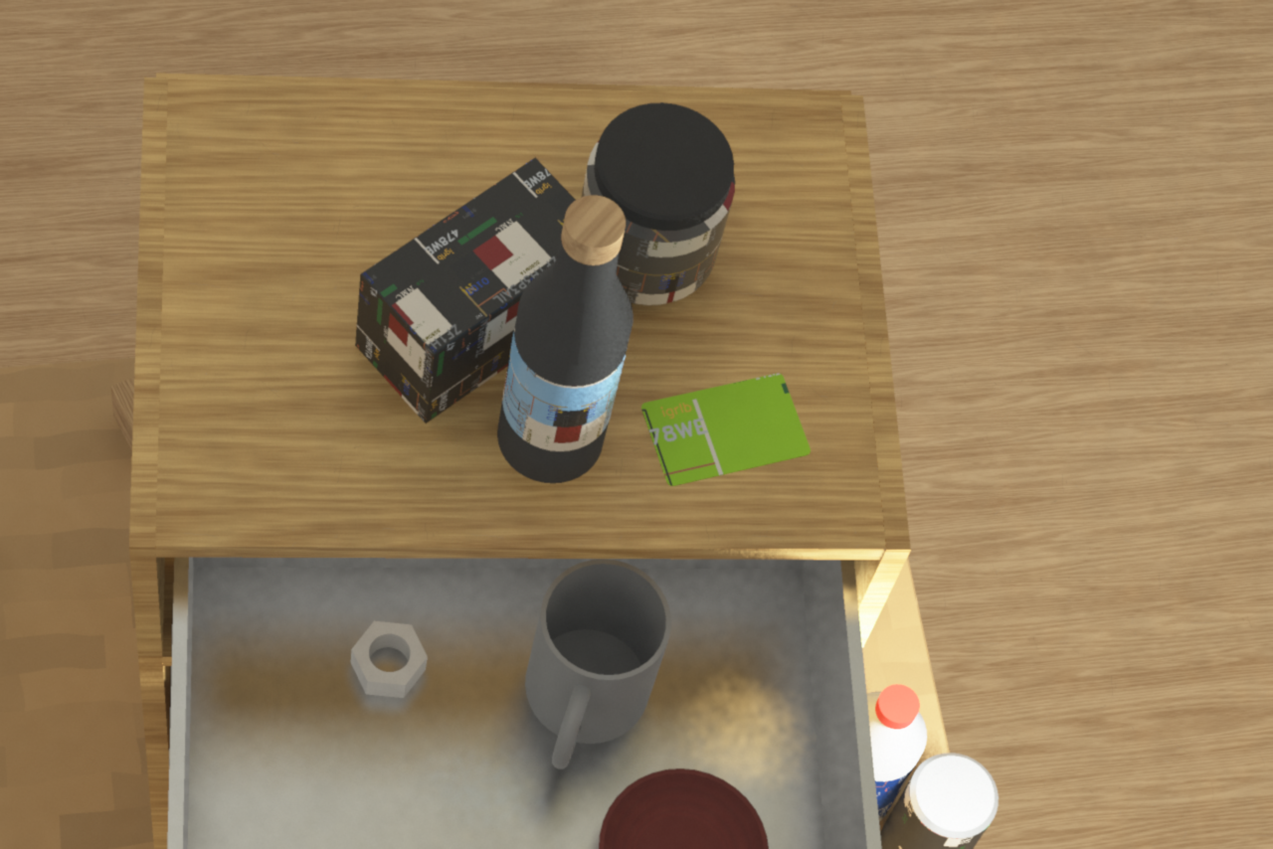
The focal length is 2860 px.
- Which one's nearer, the card at (725, 429) or the point at (968, 789)? Answer in a sentence.
- Between the card at (725, 429) and the point at (968, 789), the one closer to the camera is the card at (725, 429).
- Checking: how far is the can at (943, 805) from my camera right now (feet)? Round it. Tell me briefly.
- The scene depth at the can at (943, 805) is 7 feet.
- Between the box at (459, 290) and the point at (964, 757), which is at greater depth? Answer in a sentence.
- Given the box at (459, 290) and the point at (964, 757), the farther one from the lens is the point at (964, 757).
- If you measured from the camera, would the point at (61, 296) or the nut at (395, 640) be closer? Answer in a sentence.
- Between the point at (61, 296) and the nut at (395, 640), the lens is nearest to the nut at (395, 640).
